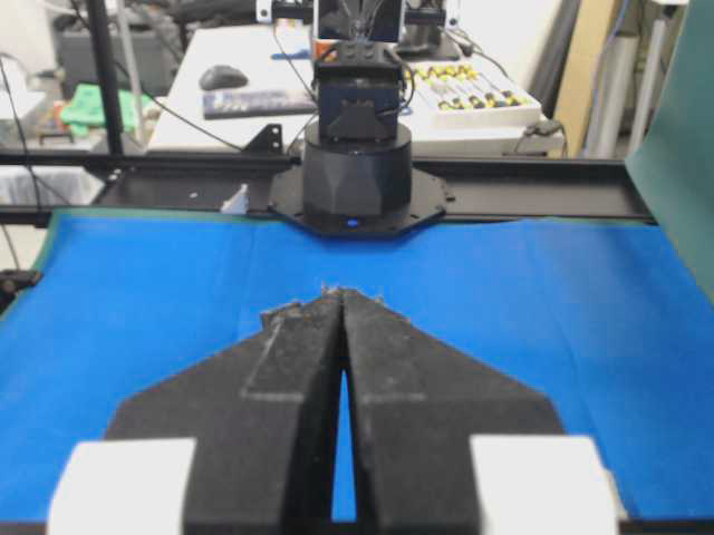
Between the surface at [555, 243] and the surface at [105, 77], the more distant from the lens is the surface at [105, 77].
The distance between the camera and the surface at [44, 346] comes out to 61.1 cm.
When the surface at [620, 492] and the surface at [476, 85] are compared by camera distance, the farther is the surface at [476, 85].
The surface at [105, 77] and the surface at [555, 243] are 61.1 cm apart.
